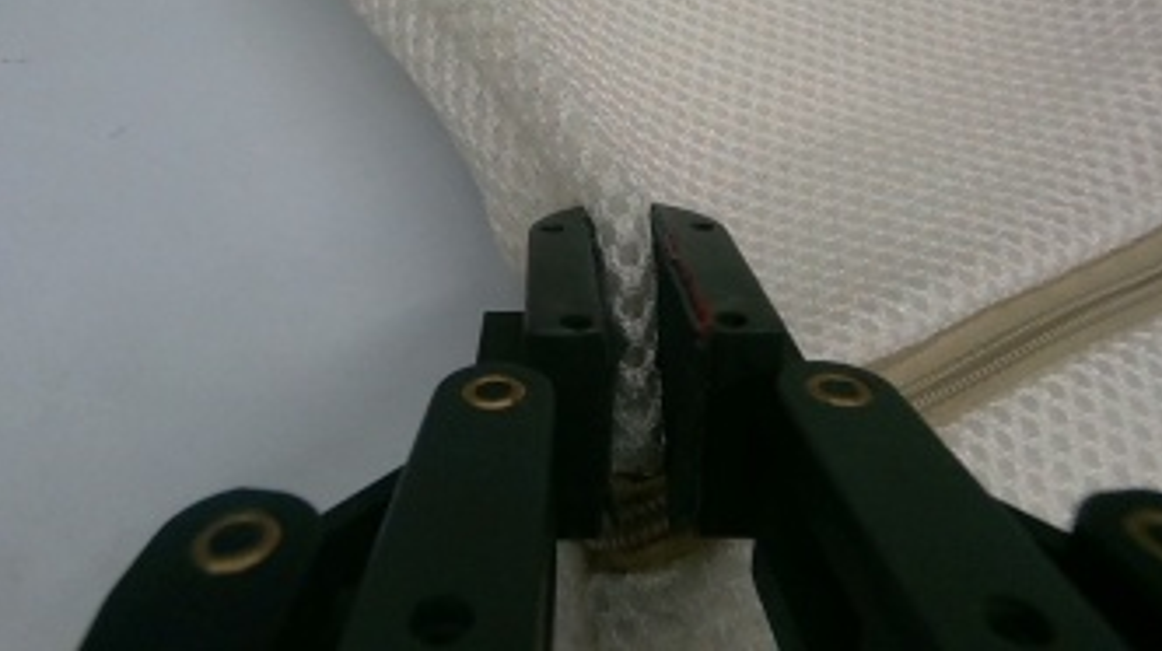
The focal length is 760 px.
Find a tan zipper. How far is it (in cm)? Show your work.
Position in the image: (995, 348)
Edges: (1082, 267), (1113, 329)
Span in the image = √((1113 - 1082)² + (329 - 267)²) = 69 px
Actual span ≈ 1.1 cm
Depth = focal length · actual span / span in the image = 760 · 1.1 / 69 = 12.1 cm
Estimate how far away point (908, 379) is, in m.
0.105
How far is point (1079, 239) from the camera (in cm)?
12.8
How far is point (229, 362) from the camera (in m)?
0.127
